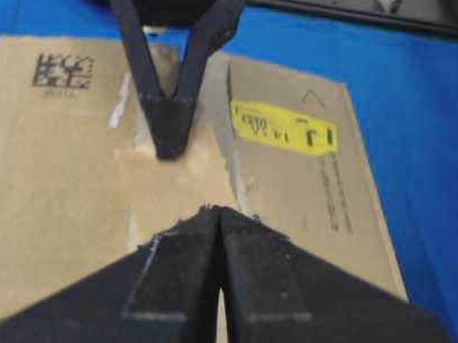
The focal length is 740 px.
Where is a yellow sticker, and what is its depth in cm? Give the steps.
Location: (265, 123)
Edges: (231, 115), (337, 143)
Apparent span = √((337 - 231)² + (143 - 115)²) = 110 px
Physical span ≈ 6.1 cm
Distance = focal length · physical span / apparent span = 740 · 6.1 / 110 = 41.0 cm
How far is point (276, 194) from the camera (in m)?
0.362
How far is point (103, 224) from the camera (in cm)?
32.4
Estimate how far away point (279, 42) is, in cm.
69.4
